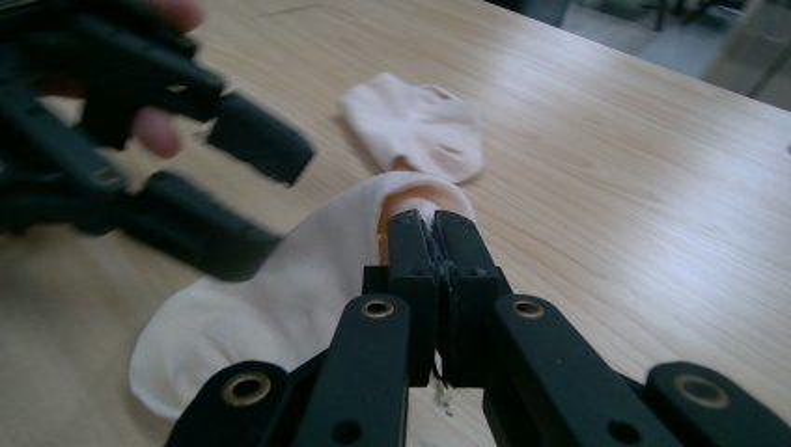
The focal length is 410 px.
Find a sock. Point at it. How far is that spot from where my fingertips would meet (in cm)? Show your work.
Where the fingertips would meet: at (426, 246), depth ≈ 11.2 cm
Sock: at (416, 125), depth ≈ 26.8 cm
Forward = object depth - fingertip depth = 26.8 - 11.2 = 15.6 cm
Right of the fingertips ≈ 0.6 cm
Down from the fingertips ≈ -7.1 cm
Straight-line distance = sqrt(forward^2 + right^2 + down^2) = sqrt(15.6^2 + 0.6^2 + (-7.1)^2) = 17.2 cm
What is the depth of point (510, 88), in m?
0.35
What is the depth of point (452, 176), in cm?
24.9
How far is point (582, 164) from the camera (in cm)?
28.2
